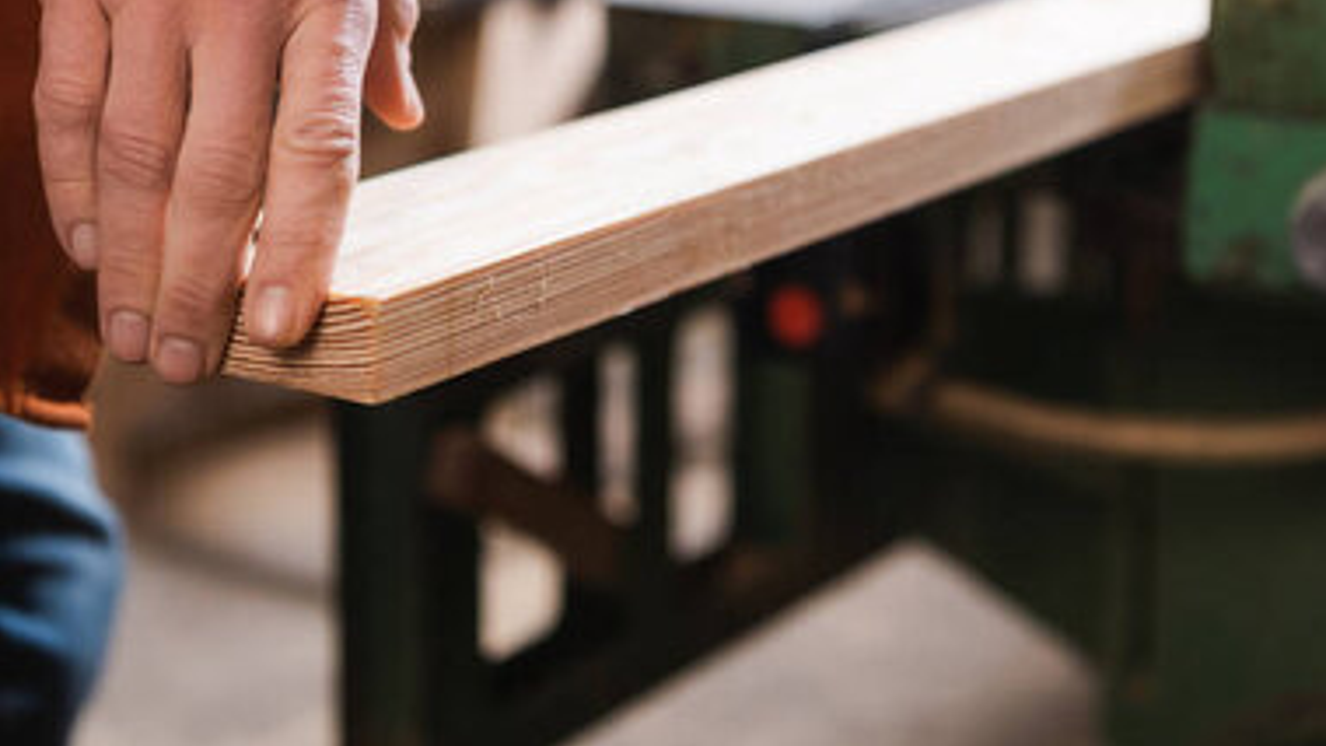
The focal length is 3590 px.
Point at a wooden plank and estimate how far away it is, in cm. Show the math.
Location: (729, 180)
Edge pixels: (225, 369), (1205, 12)
Span in pixels = sqrt((1205 - 225)^2 + (369 - 12)^2) = 1043 px
True span ≈ 33.8 cm
Depth = focal length * true span / span in pixels = 3590 * 33.8 / 1043 = 116.3 cm
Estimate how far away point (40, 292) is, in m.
1.079
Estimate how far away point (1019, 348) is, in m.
1.806
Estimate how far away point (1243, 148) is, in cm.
141.8
